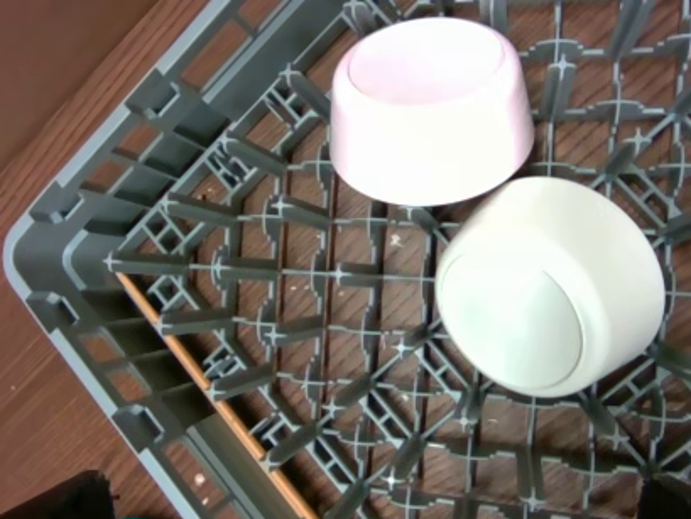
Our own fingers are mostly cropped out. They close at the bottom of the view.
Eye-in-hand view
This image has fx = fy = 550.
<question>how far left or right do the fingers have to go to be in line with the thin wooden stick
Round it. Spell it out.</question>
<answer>four inches to the left</answer>
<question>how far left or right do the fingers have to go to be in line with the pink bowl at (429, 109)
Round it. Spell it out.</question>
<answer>one inch to the right</answer>
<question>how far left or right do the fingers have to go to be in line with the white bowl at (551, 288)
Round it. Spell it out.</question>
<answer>three inches to the right</answer>
